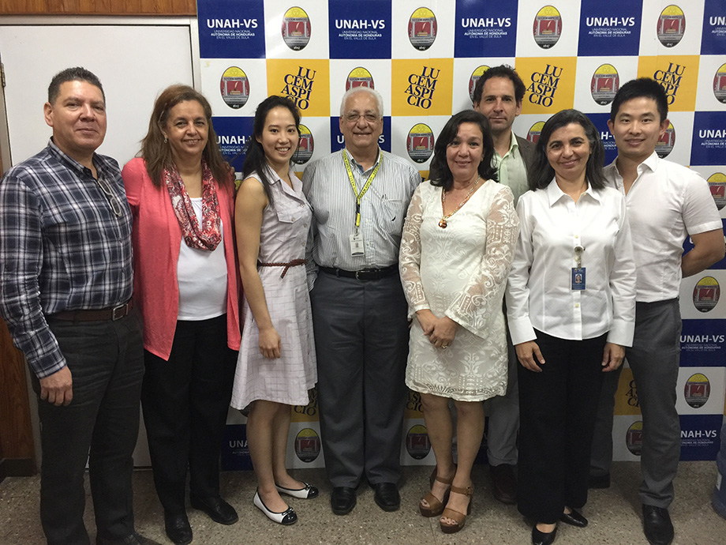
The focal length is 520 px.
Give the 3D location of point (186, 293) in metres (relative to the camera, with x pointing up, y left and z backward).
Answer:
(-0.08, 0.71, -2.12)

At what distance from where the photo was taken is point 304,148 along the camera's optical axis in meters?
2.72

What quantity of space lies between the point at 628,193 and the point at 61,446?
8.04 ft

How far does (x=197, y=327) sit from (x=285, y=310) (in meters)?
0.37

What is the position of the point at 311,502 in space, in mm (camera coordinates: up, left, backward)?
(-1128, 253, -2570)

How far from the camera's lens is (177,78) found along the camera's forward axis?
261 centimetres

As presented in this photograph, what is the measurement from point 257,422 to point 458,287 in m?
1.09

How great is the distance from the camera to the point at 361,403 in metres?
2.57

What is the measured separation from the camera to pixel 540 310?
2.12 metres

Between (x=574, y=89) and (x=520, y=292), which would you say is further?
(x=574, y=89)

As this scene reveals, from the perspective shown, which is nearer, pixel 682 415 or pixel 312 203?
pixel 312 203

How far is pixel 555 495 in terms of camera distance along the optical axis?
222 cm

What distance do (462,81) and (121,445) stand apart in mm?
2280

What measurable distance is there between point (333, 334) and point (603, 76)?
6.22 ft

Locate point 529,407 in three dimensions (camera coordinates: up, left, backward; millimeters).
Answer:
(-566, -698, -2191)

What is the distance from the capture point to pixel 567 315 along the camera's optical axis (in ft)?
6.82

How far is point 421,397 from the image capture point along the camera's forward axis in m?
2.61

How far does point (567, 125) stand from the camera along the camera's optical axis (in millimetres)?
2027

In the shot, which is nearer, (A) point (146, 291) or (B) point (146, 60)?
(A) point (146, 291)

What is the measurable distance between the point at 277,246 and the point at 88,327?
79cm

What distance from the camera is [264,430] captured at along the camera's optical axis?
2.39 m
